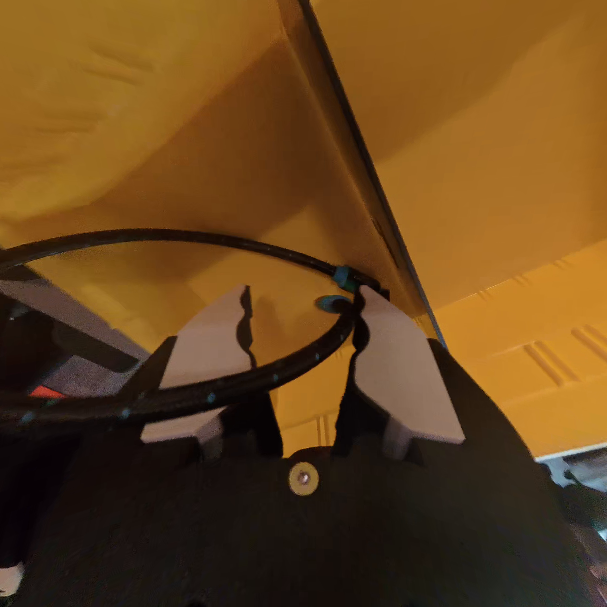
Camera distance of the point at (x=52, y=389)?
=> Close to 148.2 cm.
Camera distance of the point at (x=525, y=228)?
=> Close to 16.0 cm.
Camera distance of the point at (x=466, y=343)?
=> Close to 17.2 cm.
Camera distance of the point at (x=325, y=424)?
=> Close to 18.7 cm.
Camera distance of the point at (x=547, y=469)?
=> Close to 135.3 cm.
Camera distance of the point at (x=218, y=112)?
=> Close to 12.4 cm.
